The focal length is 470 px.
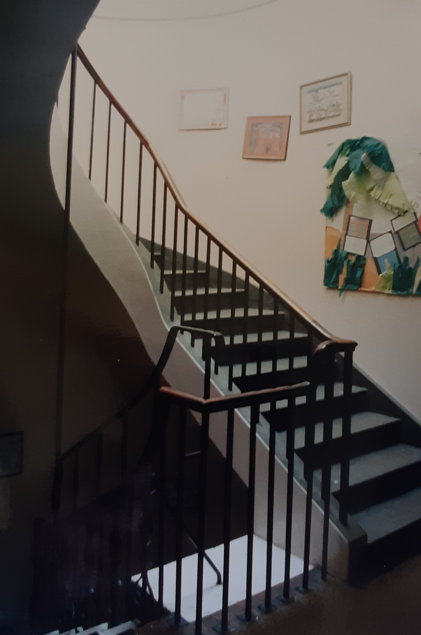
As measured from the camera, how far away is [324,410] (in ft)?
6.64

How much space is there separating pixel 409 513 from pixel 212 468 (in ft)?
3.34

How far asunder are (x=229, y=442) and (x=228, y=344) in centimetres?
91

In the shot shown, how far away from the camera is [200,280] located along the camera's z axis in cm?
297

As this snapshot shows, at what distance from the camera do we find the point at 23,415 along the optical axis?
5.75 feet

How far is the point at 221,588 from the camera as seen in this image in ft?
6.48

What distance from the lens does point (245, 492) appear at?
8.89ft

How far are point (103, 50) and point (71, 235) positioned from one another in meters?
1.05

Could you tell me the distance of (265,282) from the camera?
2.30 m

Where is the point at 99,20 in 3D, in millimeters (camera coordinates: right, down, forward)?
(-452, -1214, 1936)

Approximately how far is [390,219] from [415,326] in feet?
2.13

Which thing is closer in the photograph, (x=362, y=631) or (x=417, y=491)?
(x=362, y=631)

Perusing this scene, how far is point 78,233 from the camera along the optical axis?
1884 mm

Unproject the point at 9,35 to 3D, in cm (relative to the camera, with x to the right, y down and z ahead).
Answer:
(-58, -81, 136)

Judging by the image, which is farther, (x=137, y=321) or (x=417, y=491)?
(x=417, y=491)

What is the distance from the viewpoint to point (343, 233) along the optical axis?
301cm

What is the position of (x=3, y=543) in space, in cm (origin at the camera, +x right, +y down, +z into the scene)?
(-76, 83, 174)

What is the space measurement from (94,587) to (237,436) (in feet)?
2.98

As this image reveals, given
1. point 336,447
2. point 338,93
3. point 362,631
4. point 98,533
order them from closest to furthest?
point 362,631 < point 98,533 < point 336,447 < point 338,93

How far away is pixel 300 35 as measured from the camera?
3008 mm

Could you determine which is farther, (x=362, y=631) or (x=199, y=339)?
(x=199, y=339)

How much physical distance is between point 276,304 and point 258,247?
0.93 metres

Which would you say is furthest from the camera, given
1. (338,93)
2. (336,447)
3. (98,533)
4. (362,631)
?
(338,93)
